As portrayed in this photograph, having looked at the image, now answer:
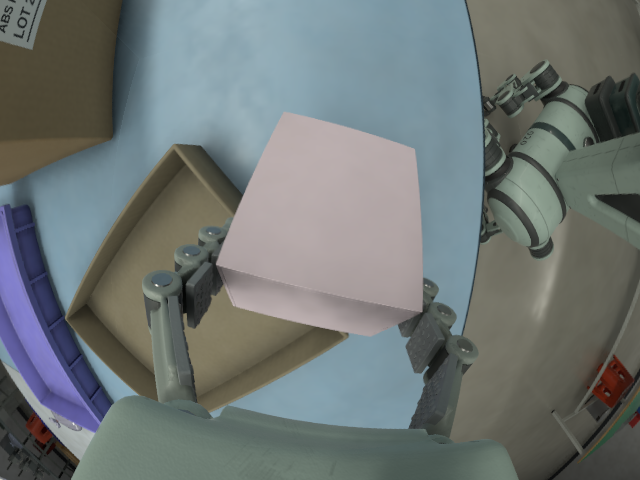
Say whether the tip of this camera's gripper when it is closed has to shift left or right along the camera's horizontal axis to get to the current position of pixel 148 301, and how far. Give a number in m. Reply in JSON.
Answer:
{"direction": "left", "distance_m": 0.058}

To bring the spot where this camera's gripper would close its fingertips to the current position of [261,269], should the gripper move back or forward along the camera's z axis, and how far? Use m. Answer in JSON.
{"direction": "back", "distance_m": 0.045}

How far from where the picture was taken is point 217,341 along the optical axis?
0.336 m

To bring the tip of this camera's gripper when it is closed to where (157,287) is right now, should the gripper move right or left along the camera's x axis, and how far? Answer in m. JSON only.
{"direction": "left", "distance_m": 0.054}

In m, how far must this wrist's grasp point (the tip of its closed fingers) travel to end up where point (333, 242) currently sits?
0.035

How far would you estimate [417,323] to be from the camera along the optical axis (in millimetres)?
122

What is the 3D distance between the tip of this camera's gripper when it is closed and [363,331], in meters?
0.049

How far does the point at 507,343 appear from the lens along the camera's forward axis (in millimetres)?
1291

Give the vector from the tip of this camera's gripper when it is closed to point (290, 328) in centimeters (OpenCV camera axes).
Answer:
(-3.8, 9.9, 17.9)

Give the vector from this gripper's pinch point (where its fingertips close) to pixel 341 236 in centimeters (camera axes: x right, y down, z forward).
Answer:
(1.0, -1.5, -3.0)

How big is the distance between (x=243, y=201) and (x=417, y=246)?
86mm

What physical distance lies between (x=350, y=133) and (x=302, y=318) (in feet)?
0.379

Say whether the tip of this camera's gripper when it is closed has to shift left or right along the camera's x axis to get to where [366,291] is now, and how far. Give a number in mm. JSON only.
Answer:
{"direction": "right", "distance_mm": 19}

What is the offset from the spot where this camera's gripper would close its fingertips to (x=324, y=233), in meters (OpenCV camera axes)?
(0.002, -0.017, -0.031)

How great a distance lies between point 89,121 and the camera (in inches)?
8.06

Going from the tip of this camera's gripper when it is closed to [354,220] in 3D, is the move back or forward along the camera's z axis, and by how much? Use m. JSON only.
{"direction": "back", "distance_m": 0.024}

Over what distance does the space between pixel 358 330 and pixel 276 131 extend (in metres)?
0.127

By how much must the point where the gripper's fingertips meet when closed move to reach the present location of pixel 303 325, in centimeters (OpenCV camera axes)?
(-2.1, 9.4, 17.8)

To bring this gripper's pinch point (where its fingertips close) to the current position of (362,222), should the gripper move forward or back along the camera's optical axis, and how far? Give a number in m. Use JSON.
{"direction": "back", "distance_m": 0.024}

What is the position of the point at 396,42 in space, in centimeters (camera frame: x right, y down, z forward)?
(8.5, -21.9, 23.2)
